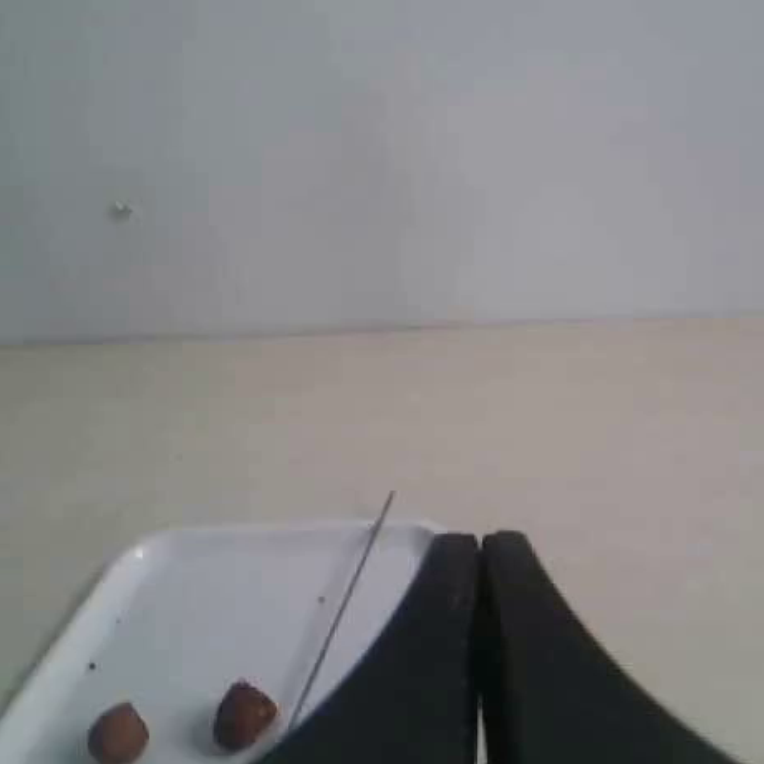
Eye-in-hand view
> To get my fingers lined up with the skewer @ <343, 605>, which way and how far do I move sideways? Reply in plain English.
6.3 cm left to line up with the skewer @ <343, 605>.
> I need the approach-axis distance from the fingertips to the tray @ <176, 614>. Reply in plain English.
It's 24.9 cm.
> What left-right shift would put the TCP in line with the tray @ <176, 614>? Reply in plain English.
Roughly 14.9 cm left for the tray @ <176, 614>.
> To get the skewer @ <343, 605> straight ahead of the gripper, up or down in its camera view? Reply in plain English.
Down, as the camera sees it.
